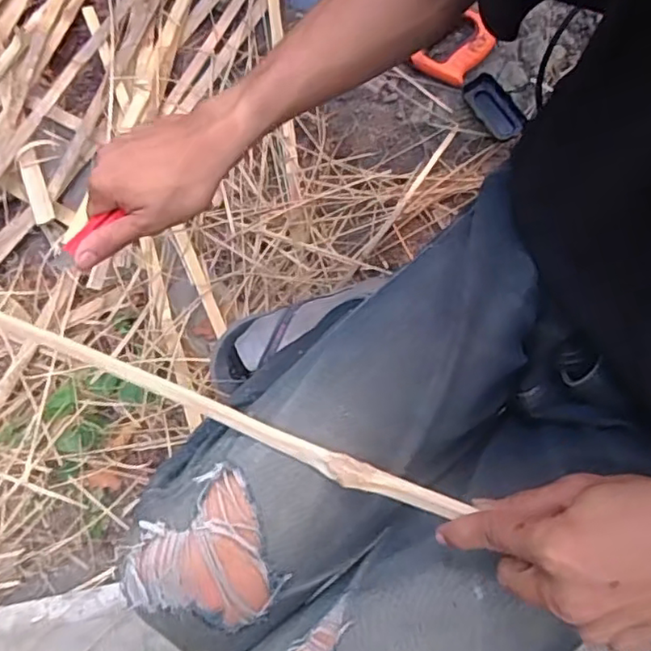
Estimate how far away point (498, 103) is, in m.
0.876
